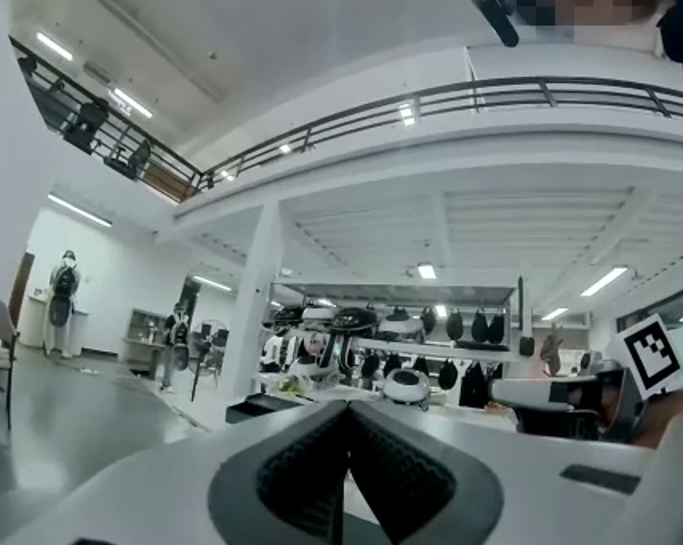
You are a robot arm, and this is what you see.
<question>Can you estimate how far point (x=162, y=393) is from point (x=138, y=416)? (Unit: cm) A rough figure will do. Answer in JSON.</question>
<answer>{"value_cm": 150}</answer>
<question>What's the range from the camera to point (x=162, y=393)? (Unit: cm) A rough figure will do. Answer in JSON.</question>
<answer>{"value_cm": 307}</answer>
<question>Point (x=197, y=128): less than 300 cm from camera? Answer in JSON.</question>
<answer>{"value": false}</answer>
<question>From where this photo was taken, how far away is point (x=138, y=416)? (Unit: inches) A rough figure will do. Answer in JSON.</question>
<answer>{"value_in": 72}</answer>
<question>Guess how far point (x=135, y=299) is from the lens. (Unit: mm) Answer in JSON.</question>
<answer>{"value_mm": 3818}</answer>
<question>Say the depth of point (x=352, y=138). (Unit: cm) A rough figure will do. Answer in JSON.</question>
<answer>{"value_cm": 198}</answer>
